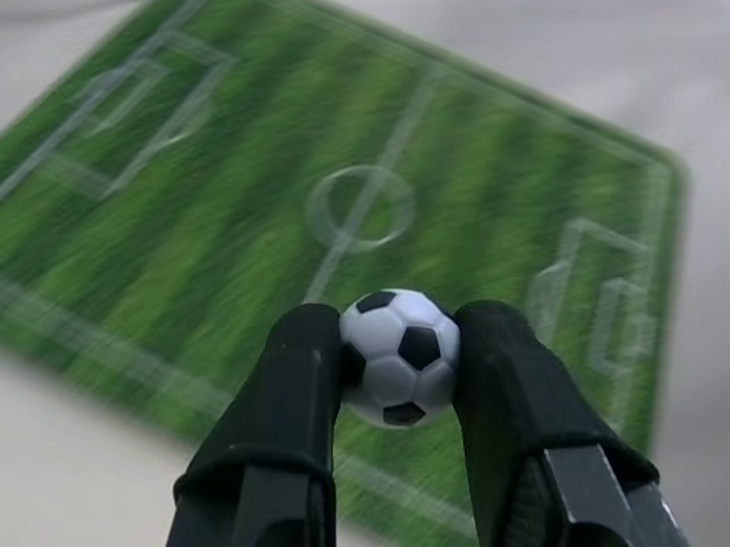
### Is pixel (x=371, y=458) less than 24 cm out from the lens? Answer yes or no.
Yes

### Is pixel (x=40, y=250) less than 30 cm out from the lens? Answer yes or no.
Yes

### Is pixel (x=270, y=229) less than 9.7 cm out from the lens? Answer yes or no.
No

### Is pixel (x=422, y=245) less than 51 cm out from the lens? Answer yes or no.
Yes

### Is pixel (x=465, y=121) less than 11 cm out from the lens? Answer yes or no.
No

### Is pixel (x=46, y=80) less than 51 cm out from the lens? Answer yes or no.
Yes

